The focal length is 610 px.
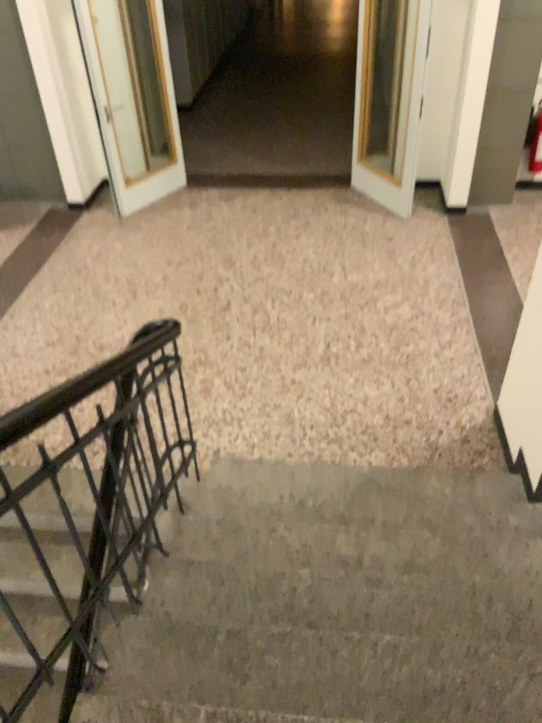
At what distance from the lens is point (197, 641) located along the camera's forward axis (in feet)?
6.15

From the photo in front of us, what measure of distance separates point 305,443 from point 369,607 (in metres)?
1.50

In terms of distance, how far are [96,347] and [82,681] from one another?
285 centimetres

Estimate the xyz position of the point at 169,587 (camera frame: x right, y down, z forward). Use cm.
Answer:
(-36, 83, 217)

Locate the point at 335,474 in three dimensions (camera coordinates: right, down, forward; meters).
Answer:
(0.34, 0.62, 3.11)

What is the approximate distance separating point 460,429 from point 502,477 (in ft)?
1.74

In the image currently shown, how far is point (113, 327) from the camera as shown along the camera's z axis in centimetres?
447

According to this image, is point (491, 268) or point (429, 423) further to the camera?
point (491, 268)

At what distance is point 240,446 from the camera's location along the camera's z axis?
3.47 m

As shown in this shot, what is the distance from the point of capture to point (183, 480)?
2982 millimetres

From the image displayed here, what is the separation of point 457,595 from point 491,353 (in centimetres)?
230

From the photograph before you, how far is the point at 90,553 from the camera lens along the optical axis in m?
2.26

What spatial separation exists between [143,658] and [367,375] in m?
2.50

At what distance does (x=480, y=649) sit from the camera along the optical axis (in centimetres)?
184

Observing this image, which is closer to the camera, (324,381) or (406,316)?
(324,381)

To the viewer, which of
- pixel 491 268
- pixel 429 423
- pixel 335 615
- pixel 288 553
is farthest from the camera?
pixel 491 268

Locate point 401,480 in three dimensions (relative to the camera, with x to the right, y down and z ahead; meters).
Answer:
(0.65, 0.63, 3.04)

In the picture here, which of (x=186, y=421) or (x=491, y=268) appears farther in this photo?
(x=491, y=268)

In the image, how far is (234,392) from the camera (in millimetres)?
3902

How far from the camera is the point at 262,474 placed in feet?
10.2

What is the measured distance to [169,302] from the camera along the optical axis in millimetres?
4715

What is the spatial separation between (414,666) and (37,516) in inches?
89.2

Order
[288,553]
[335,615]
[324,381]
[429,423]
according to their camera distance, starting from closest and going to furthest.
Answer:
[335,615], [288,553], [429,423], [324,381]
